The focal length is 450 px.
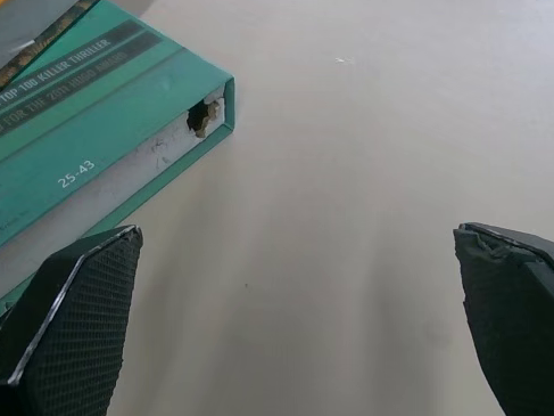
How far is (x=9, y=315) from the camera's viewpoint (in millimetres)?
64

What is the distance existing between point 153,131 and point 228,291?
6.2 cm

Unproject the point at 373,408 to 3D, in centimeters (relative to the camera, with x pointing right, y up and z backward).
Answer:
(2.5, -5.2, -11.9)

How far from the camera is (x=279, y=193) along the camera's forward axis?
169 mm

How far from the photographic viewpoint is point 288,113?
193 millimetres

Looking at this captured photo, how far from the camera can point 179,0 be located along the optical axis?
234mm

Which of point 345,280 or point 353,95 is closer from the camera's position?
point 345,280

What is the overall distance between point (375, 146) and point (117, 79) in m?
0.106

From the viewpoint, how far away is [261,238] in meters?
0.157

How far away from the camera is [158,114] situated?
0.162 meters

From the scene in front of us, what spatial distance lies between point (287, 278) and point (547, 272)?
8.5 centimetres

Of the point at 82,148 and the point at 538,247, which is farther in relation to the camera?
the point at 82,148

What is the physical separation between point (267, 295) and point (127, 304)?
60 millimetres

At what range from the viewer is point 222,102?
0.176 m

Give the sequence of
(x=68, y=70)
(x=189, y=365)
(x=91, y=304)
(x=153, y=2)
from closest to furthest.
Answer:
(x=91, y=304) → (x=189, y=365) → (x=68, y=70) → (x=153, y=2)

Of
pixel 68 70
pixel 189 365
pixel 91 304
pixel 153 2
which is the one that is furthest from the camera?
pixel 153 2

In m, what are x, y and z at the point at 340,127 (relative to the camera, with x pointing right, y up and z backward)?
(0.026, 0.034, -0.188)

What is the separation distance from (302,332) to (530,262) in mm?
75

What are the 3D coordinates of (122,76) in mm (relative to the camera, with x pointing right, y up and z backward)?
(-61, 52, -172)

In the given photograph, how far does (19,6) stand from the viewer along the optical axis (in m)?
0.165

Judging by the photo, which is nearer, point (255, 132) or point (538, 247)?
point (538, 247)

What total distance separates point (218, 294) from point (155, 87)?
0.280 ft

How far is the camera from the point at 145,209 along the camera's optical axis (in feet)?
0.533
